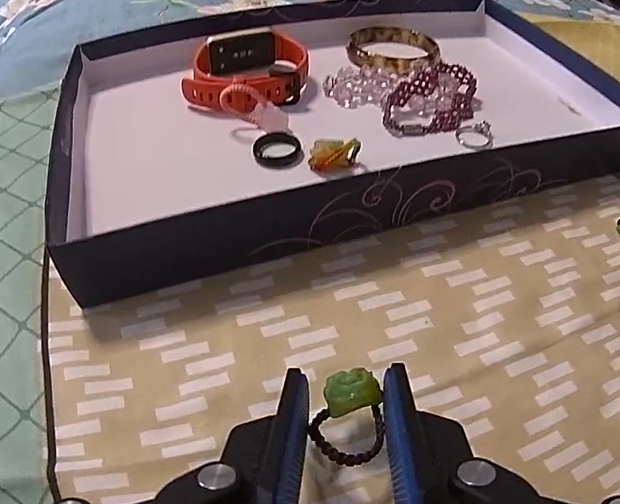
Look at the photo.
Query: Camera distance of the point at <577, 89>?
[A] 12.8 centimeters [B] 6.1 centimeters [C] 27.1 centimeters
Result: C
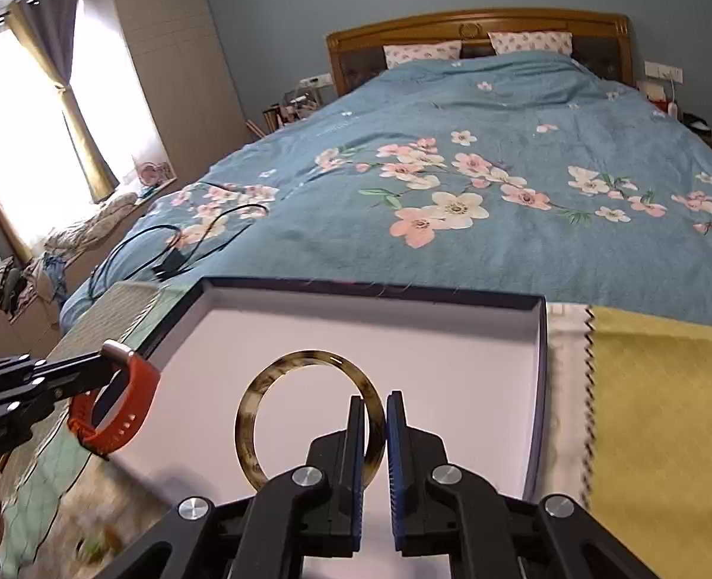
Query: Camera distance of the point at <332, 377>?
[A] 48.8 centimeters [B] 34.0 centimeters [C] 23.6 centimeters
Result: C
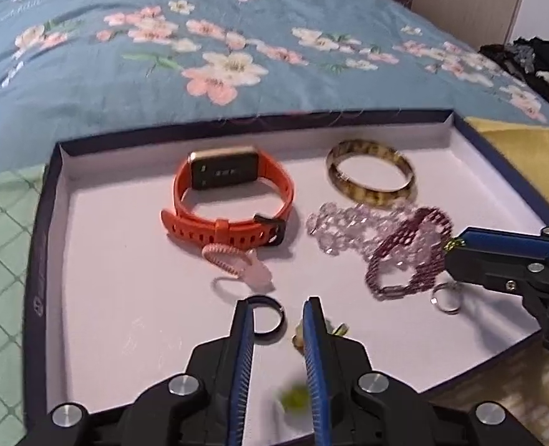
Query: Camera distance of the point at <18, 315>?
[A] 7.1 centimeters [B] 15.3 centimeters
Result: B
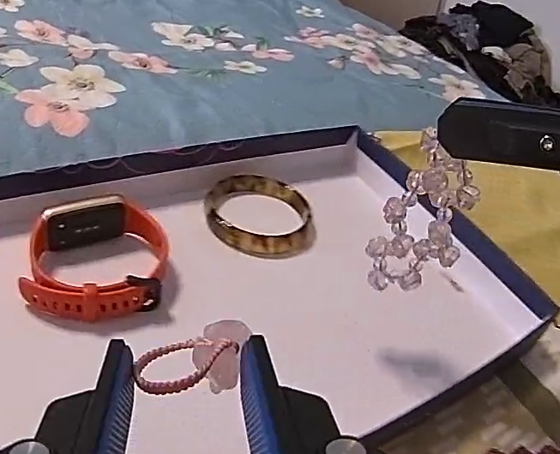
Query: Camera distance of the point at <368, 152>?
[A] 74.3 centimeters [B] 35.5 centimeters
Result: B
